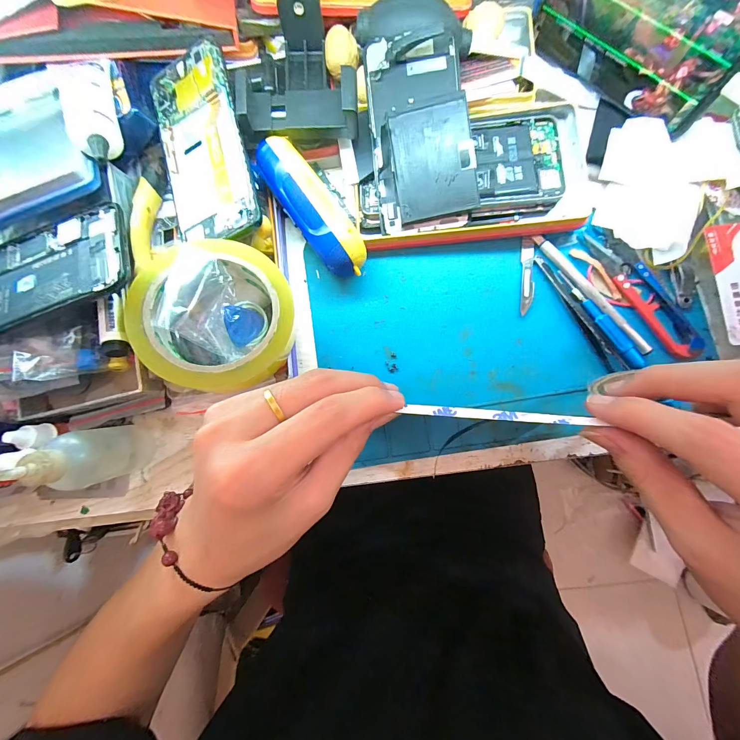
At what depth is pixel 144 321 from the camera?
0.204 m

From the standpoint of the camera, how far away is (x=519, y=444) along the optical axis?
9.55 inches

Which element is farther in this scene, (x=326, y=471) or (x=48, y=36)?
(x=48, y=36)

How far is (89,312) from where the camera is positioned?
215 millimetres

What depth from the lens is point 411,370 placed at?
0.255m

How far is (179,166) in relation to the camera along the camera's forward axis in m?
0.253

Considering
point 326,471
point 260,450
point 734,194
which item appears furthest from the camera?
point 734,194

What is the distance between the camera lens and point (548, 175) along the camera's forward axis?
25.0cm

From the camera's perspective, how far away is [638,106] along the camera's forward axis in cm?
24.8

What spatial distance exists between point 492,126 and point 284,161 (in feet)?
0.551

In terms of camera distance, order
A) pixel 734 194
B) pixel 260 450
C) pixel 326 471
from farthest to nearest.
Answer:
pixel 734 194
pixel 326 471
pixel 260 450

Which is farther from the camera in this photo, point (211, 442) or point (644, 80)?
point (644, 80)

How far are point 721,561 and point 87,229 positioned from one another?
38.9cm

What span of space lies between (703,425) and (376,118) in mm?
276

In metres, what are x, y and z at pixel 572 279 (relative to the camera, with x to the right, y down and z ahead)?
(0.157, -0.070, 0.251)

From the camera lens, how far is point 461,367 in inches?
9.92

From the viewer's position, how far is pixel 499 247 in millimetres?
264

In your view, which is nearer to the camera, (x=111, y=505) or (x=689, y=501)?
(x=689, y=501)

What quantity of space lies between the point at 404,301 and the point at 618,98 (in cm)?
23.3

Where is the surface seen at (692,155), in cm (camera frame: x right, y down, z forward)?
(23.6, -15.7, 23.7)

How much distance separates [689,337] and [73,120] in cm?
45.4

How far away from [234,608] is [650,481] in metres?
1.028

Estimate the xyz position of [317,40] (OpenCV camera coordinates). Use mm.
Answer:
(-42, -262, 257)
